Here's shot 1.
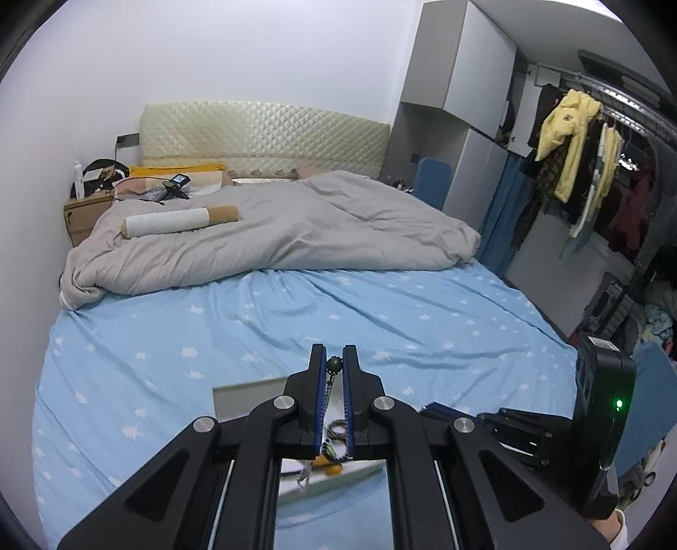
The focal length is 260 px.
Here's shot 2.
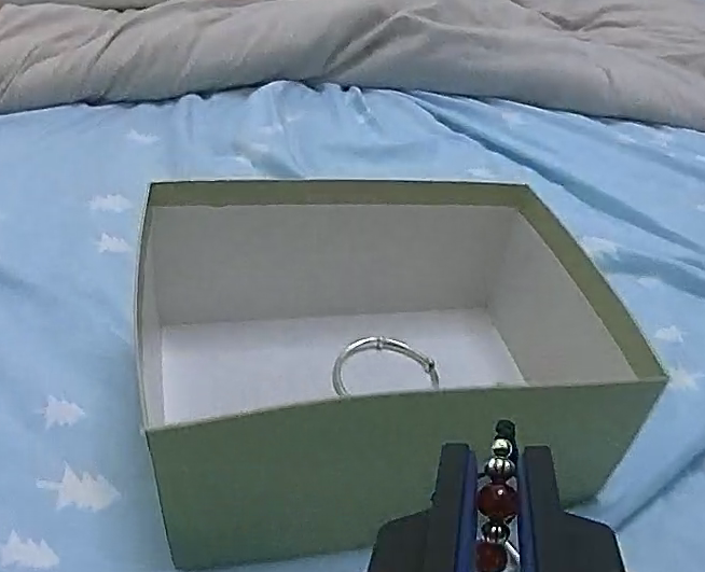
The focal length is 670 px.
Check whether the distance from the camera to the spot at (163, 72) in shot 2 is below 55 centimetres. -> No.
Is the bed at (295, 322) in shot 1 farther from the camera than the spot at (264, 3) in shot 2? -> No.
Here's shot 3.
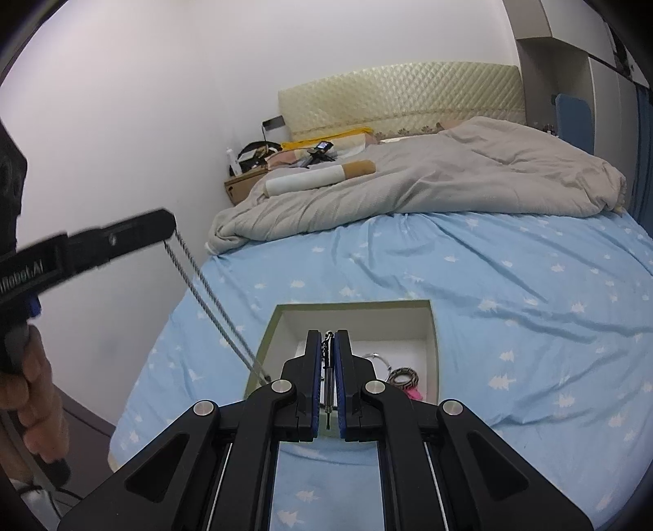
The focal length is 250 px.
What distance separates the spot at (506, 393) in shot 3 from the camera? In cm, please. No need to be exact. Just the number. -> 28
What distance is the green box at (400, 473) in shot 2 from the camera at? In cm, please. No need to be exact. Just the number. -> 29
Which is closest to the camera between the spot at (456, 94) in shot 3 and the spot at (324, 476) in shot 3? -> spot at (324, 476) in shot 3
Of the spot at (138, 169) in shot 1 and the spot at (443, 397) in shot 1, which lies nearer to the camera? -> spot at (443, 397) in shot 1
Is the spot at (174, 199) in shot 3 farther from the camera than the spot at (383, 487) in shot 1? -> Yes.
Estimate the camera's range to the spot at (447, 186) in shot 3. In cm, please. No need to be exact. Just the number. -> 61
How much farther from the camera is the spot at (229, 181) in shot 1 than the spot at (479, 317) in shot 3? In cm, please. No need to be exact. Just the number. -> 86
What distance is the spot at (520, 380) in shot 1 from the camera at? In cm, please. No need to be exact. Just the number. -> 58
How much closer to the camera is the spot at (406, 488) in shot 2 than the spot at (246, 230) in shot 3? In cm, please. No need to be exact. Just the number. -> 49
